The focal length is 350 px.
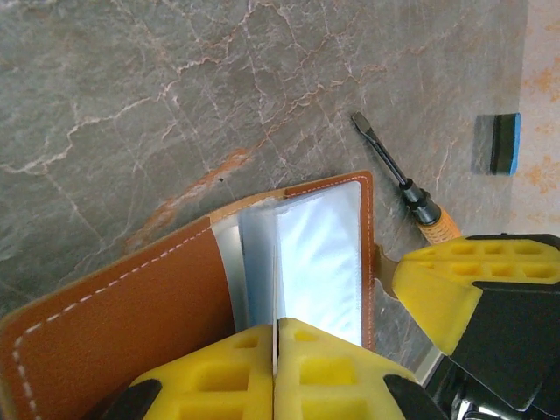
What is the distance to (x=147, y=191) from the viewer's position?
0.095 meters

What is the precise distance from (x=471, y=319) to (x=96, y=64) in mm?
151

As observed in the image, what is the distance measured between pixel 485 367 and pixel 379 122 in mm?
125

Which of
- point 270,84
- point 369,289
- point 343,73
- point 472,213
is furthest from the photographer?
point 472,213

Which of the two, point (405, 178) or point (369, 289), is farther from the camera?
point (405, 178)

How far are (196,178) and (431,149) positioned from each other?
205 millimetres

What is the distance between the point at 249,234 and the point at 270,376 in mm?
59

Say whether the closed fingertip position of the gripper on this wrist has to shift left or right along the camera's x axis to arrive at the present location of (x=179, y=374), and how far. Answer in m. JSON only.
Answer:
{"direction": "left", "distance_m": 0.019}

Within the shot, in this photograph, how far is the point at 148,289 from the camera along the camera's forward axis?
0.089m

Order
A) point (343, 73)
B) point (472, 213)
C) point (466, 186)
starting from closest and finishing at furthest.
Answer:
point (343, 73), point (466, 186), point (472, 213)

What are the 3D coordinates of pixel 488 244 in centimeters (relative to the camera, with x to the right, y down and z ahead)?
(9.8, 1.6, 15.8)

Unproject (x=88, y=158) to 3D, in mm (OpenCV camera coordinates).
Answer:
(-45, -13, 83)

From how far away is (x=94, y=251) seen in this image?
8.6 cm

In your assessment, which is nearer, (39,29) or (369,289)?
(39,29)

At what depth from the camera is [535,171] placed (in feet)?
1.776

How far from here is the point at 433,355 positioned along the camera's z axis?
318 millimetres

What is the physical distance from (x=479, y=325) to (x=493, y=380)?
0.083 ft

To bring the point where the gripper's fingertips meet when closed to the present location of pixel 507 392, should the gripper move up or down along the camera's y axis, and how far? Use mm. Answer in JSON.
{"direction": "down", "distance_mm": 37}

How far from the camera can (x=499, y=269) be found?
0.140m

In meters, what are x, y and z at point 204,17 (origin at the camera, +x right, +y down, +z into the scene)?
(-0.021, -0.057, 0.101)

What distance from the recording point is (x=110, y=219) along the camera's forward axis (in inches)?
3.48

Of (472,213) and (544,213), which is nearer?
(472,213)

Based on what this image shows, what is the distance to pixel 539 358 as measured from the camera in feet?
0.412

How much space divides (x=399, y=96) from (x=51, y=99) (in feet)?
0.596

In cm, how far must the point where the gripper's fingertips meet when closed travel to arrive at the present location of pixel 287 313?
3.5

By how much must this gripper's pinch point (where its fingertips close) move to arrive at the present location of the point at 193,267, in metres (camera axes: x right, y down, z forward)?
(-0.025, -0.018, 0.007)

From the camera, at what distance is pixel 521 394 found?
13.3 cm
